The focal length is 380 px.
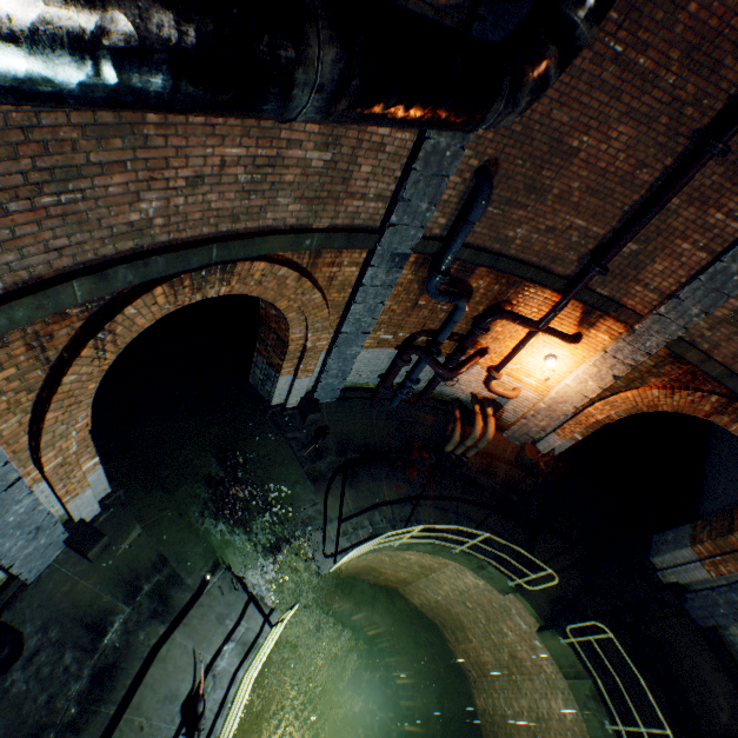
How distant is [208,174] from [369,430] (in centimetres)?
669

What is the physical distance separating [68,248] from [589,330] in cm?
839

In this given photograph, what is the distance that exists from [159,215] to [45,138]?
1065mm

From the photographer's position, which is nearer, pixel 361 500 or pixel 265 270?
pixel 265 270

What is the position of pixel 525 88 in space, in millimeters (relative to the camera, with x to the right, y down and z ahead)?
(1351, -2418, 3263)

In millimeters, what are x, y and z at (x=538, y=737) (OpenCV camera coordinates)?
(4031, 8755, 8920)

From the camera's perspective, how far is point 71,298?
3300 mm

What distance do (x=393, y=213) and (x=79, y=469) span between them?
5.41m

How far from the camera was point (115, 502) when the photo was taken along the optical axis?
631 centimetres

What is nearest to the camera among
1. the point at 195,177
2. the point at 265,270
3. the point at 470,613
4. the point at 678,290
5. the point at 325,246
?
the point at 195,177

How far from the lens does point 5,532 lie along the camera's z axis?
4.17 m

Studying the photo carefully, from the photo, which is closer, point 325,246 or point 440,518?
point 325,246

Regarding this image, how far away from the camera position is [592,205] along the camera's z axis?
6.03 m

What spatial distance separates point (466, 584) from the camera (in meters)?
9.81

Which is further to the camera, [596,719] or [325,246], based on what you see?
[596,719]

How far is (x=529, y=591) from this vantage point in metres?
8.74

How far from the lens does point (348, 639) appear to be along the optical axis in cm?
1569

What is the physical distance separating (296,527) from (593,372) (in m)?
7.08

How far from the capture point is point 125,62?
1312 millimetres

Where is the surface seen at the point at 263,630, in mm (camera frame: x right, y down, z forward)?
(-1748, 4313, 6197)

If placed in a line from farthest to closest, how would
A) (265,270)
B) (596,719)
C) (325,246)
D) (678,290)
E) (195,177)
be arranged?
(596,719) > (678,290) > (325,246) > (265,270) > (195,177)

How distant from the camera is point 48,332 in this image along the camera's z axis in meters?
3.44

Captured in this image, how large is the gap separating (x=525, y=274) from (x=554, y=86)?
2.89 meters
